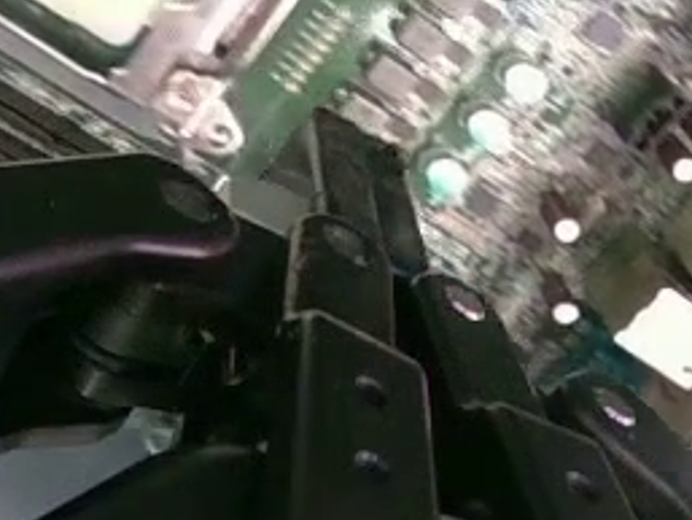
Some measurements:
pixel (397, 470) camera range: 85 mm
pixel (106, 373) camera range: 107 mm
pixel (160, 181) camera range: 115 mm
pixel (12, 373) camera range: 103 mm
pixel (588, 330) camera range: 266 mm
